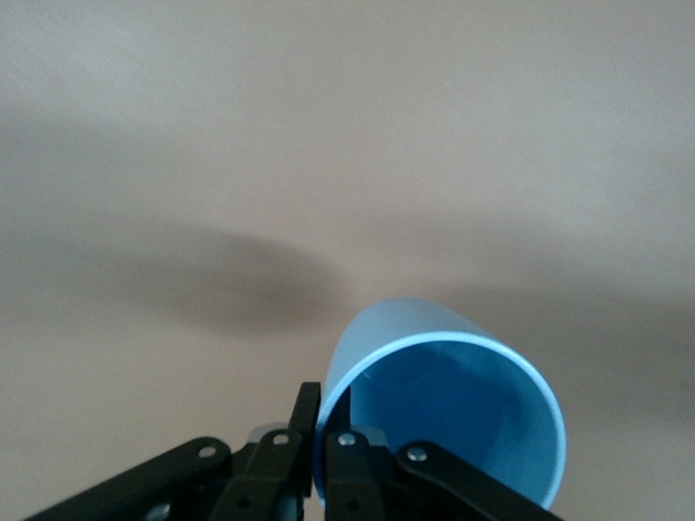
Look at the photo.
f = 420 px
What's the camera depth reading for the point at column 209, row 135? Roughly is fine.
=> Around 29 cm.
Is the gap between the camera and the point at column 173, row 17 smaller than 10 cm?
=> Nope.
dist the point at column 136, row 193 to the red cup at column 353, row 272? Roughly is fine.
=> No red cup in view, so I can't say.
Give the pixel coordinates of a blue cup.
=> column 455, row 411
